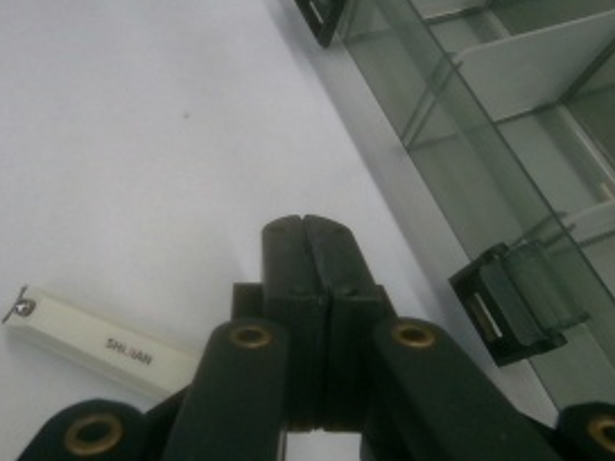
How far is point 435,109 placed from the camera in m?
0.139

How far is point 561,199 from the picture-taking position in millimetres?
165

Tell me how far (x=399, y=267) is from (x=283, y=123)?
0.196 ft

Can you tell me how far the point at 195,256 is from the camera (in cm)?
13.9

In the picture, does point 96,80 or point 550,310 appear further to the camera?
point 96,80

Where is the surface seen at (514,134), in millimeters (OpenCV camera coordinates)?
(69, -33, 173)

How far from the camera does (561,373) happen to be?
0.125 m

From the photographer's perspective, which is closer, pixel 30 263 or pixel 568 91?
pixel 30 263

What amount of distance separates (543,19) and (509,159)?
0.088 metres

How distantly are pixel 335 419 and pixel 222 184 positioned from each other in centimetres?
9.0

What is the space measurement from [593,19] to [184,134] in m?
0.120

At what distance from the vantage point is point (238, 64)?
170 millimetres

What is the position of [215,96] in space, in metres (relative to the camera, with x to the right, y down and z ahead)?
(-0.031, -0.046, 0.163)

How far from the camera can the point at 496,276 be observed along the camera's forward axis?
0.409 feet

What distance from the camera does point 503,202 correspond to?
0.124m

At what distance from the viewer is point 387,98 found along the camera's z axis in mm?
163

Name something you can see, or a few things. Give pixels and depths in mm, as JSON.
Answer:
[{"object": "clipper", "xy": [100, 337], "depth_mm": 114}]

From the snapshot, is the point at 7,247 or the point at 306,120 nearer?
the point at 7,247
